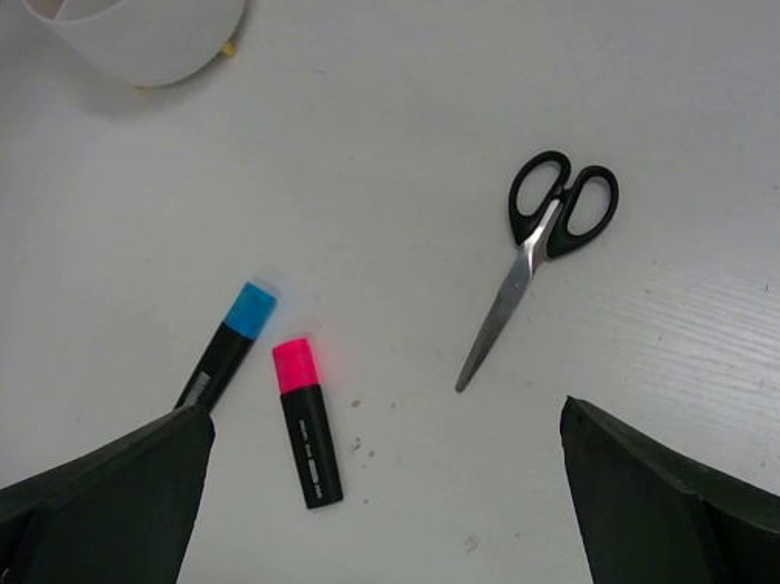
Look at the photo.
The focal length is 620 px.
Horizontally, the pink-capped black highlighter at (301, 394) is offset from the gripper to the left.
Moving straight along its axis, the tool tip reaches the level of the pink-capped black highlighter at (301, 394) after 13.5 centimetres.
